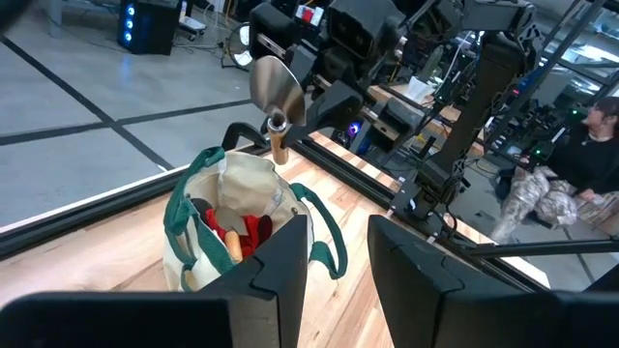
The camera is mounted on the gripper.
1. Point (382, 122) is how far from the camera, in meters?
I'd say 0.313 meters.
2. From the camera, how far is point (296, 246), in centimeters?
About 8.1 centimeters.
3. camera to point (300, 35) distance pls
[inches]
Depth: 12.5 inches.
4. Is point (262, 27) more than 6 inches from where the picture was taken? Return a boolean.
True
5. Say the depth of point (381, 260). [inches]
It's 3.6 inches away.
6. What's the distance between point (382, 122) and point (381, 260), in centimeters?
Looks like 24.1 centimeters.
